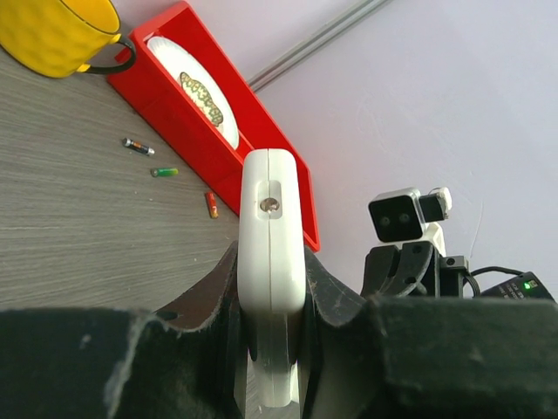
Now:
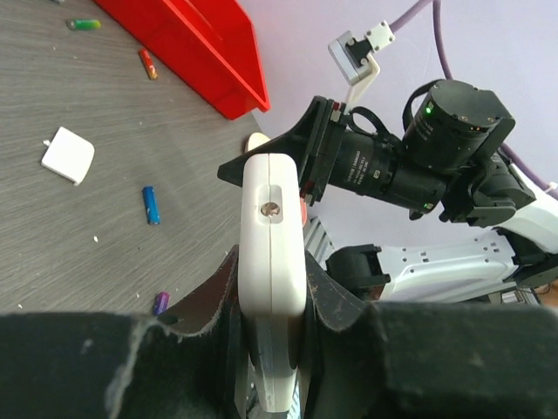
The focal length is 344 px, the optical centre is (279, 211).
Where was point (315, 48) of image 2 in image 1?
[366, 195]
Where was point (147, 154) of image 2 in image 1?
hidden
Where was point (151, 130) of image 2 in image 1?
[203, 267]
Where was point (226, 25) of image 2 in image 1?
hidden
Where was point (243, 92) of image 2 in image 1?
hidden
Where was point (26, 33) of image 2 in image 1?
[117, 180]
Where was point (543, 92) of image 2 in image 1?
out of view
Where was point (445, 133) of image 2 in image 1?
hidden
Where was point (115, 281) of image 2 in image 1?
out of view
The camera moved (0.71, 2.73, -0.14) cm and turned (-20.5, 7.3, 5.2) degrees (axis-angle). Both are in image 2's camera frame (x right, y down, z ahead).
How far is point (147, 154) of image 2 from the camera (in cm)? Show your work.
Match in image 1: hidden, so can't triangulate
Depth: about 39.6 cm
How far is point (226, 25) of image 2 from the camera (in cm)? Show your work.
Match in image 1: hidden, so can't triangulate
Depth: about 73.1 cm
